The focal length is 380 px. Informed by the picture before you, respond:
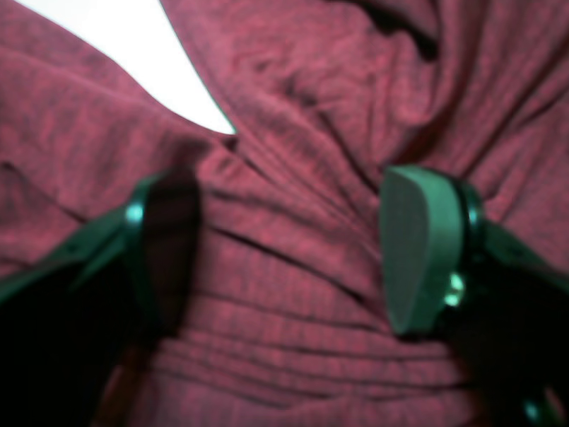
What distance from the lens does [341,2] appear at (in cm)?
14.1

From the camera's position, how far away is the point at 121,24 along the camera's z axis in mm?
138

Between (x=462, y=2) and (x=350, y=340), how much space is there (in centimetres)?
11.6

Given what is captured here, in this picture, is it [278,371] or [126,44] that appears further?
[126,44]

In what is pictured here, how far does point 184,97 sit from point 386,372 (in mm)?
108

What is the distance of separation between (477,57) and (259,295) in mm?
109

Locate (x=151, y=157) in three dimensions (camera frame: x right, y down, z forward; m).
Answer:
(-0.039, -0.016, 0.113)

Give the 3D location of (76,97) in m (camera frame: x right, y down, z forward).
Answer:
(-0.062, -0.035, 0.116)

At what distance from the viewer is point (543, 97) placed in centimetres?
13.3

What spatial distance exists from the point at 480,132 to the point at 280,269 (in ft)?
0.274

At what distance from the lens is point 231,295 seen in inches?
4.28

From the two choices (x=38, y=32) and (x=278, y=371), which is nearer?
(x=278, y=371)

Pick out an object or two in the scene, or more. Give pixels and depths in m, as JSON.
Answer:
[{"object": "shirt", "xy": [286, 354], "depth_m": 0.102}]

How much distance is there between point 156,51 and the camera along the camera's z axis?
0.137m

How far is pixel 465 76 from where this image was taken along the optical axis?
12.9 centimetres

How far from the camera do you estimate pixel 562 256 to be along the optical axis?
0.109m

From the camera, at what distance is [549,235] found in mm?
114
